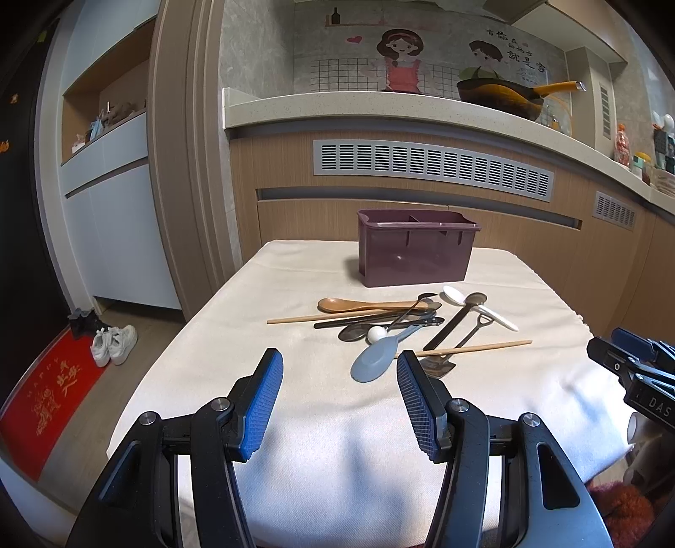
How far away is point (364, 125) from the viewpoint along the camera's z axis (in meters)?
0.47

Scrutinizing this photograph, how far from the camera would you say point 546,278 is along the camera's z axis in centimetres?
56.4

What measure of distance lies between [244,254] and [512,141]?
72.5 centimetres

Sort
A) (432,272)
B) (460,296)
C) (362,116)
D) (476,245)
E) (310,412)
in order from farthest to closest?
(476,245) > (362,116) > (432,272) > (460,296) > (310,412)

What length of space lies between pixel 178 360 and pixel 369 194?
19.02 inches

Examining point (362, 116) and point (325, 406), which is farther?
point (362, 116)

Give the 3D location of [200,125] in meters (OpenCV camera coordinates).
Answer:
(-0.267, -0.309, 0.380)

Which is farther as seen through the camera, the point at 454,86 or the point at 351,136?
the point at 454,86

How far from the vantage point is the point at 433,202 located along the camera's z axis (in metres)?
0.54

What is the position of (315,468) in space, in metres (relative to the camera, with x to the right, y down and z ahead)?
(-0.017, 0.138, 0.159)

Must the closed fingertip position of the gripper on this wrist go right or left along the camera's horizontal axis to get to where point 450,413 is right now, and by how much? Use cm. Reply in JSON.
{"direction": "right", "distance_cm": 3.7}

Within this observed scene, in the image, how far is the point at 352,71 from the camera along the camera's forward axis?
31.82 inches

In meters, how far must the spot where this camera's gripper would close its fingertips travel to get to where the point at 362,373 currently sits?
0.12

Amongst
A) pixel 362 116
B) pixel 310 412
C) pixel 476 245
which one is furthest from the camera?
pixel 476 245

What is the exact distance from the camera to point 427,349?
0.27 meters

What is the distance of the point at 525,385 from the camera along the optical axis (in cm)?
21.0

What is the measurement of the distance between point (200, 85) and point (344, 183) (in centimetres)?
38.0

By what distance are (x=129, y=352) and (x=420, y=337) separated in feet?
3.94

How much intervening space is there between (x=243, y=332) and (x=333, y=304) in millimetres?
124

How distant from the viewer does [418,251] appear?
1.232 ft

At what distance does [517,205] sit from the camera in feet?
1.64

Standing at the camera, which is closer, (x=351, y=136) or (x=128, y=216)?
(x=351, y=136)

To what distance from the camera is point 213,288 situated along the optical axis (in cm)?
55.0

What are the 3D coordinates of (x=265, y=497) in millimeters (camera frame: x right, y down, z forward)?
(-52, 152, 134)

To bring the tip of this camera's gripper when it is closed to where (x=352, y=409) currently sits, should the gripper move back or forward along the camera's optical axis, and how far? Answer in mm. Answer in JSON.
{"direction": "forward", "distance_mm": 79}

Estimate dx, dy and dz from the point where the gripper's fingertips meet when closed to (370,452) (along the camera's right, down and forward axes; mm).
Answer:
(25, 96, 41)

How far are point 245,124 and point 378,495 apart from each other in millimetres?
639
